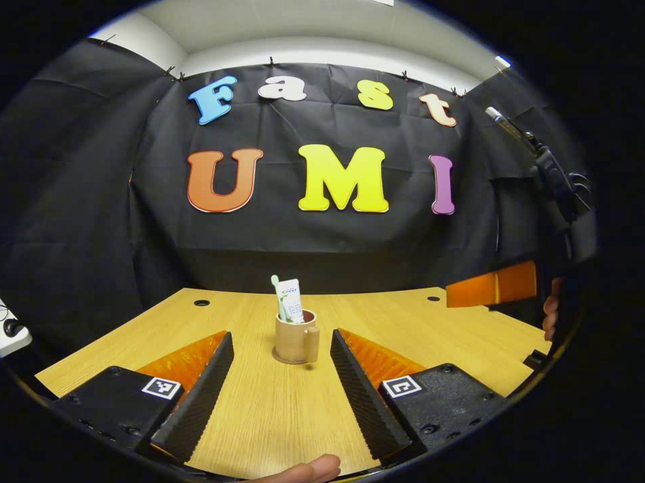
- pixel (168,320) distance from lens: 41 cm
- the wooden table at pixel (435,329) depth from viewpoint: 47 cm
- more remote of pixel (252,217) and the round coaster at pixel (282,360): Pixel (252,217)
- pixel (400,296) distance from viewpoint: 75 cm
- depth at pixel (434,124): 81 cm
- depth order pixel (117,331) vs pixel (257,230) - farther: Pixel (257,230)
